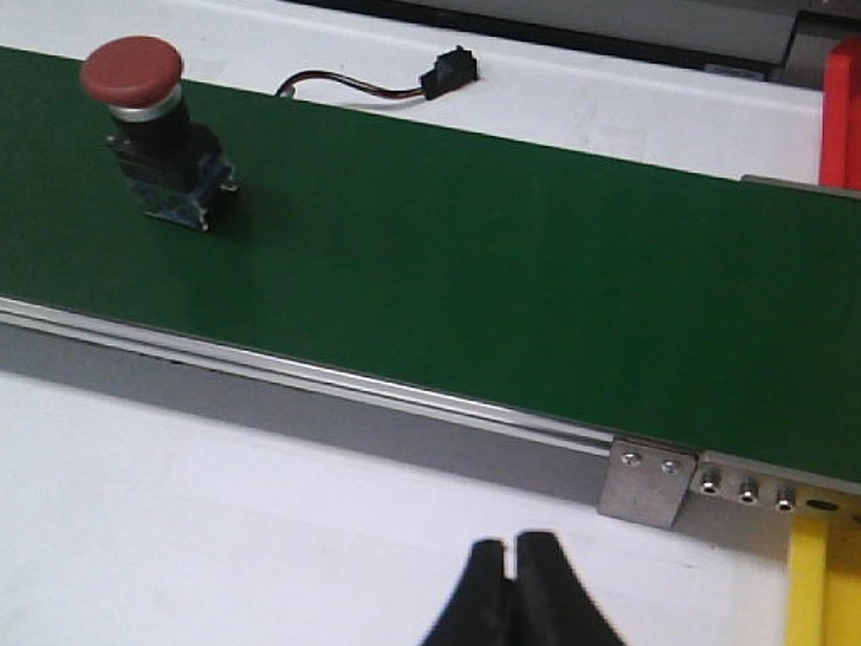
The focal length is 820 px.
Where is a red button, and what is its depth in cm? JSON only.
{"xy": [135, 71], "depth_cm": 31.3}
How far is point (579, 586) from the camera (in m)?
0.097
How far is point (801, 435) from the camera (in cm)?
31.8
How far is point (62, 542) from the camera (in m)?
0.368
